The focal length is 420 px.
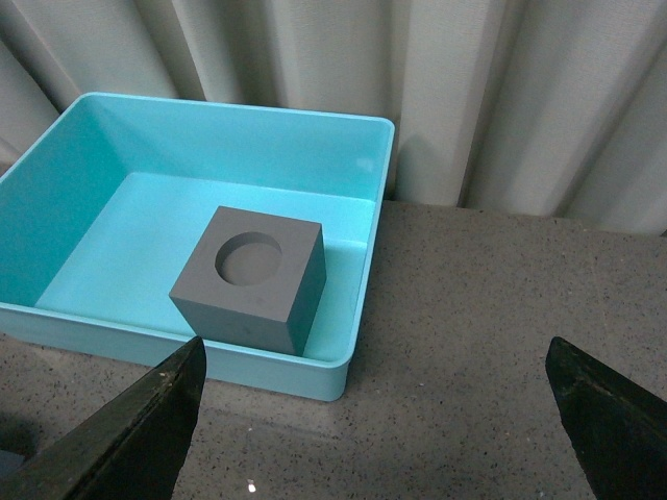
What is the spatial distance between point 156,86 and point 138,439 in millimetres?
416

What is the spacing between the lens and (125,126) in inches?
17.35

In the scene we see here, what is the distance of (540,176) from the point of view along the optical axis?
40.1 centimetres

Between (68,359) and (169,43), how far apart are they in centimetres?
30.0

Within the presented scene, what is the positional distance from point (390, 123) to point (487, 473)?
0.29 metres

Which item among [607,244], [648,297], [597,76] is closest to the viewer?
[597,76]

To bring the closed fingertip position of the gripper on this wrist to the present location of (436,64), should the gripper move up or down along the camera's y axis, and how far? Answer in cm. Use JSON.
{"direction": "up", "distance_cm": 17.5}

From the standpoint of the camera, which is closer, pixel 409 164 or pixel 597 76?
pixel 597 76

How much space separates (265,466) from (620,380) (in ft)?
0.90

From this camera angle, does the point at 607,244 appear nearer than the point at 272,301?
No

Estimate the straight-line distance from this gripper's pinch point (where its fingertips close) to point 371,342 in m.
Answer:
0.26

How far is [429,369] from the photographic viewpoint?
338mm

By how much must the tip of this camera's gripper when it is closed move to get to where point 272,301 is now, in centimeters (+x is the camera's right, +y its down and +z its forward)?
(-5.0, 1.0, 18.7)

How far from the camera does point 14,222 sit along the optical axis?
355 mm

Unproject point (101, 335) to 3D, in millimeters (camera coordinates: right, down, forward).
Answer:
(-161, 56, 286)

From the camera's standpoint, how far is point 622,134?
0.38 meters

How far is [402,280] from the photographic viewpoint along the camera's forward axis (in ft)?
1.28

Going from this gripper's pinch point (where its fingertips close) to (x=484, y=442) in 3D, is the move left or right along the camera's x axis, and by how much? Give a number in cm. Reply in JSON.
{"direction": "right", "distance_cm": 10.2}

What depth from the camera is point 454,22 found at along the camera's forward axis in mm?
297

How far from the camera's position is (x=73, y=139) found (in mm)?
410

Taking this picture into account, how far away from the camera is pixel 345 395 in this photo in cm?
32.8

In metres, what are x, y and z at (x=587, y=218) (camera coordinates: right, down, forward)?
(0.284, -0.041, 0.463)

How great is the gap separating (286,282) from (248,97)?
0.736 feet

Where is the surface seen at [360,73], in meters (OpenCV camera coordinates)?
(0.023, -0.165, 0.375)

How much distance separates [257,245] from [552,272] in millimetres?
275

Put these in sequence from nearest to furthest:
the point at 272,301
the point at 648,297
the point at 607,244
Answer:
the point at 272,301 → the point at 648,297 → the point at 607,244

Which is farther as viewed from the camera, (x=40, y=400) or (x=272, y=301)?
(x=40, y=400)
